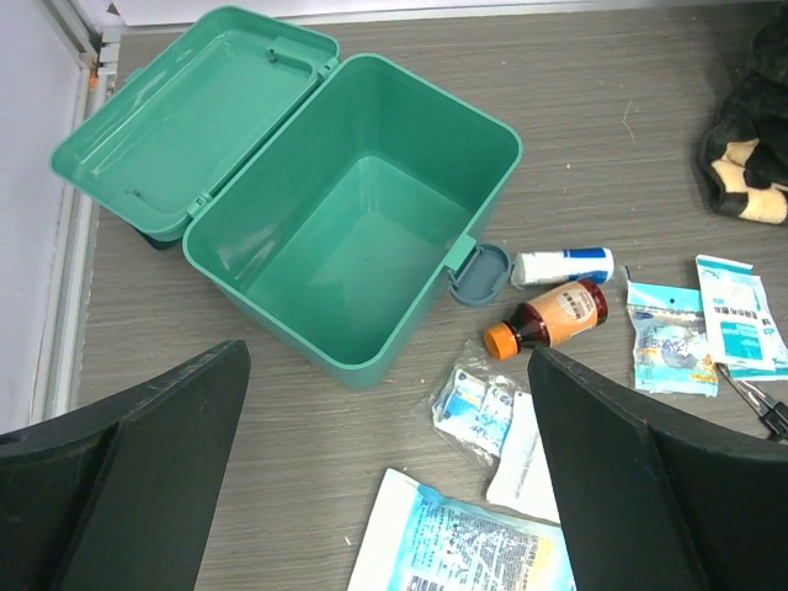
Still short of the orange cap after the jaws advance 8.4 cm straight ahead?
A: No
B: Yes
B
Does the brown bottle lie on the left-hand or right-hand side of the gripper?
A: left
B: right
B
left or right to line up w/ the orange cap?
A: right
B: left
A
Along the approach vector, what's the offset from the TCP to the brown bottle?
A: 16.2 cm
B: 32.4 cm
A
